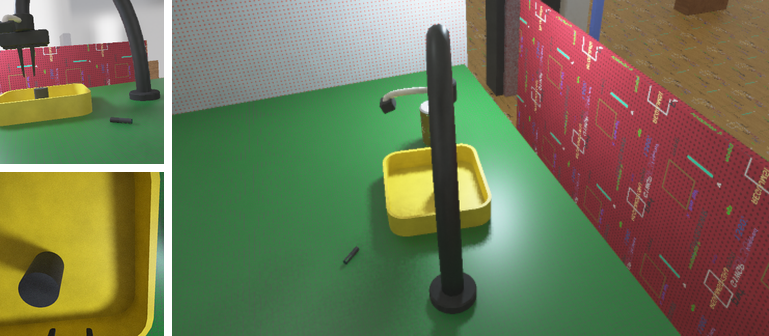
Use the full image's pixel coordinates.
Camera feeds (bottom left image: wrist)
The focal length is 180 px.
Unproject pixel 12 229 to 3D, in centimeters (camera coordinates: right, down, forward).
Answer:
(-8.4, -2.9, 21.2)

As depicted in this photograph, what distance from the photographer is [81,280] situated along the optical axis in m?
0.239

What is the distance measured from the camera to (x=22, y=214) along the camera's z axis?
20.5 centimetres

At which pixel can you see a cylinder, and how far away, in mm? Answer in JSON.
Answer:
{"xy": [42, 280], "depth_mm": 172}

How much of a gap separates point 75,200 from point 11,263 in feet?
0.378

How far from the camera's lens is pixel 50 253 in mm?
217

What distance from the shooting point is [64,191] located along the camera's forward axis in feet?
0.645

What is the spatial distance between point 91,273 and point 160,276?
94 millimetres

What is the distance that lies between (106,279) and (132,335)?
75 mm

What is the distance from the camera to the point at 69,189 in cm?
19.6

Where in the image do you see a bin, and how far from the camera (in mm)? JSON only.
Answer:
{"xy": [87, 242], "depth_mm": 219}

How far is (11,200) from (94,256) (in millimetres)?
119

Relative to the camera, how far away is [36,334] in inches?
9.62

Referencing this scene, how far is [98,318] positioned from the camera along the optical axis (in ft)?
0.854

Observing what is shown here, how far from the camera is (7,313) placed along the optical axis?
25.8 cm

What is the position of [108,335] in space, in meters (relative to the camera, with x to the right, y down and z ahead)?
(0.035, 0.106, 0.230)

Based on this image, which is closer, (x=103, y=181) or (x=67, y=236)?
(x=103, y=181)

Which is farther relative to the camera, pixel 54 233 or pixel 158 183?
pixel 54 233

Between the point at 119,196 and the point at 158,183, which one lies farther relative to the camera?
the point at 119,196
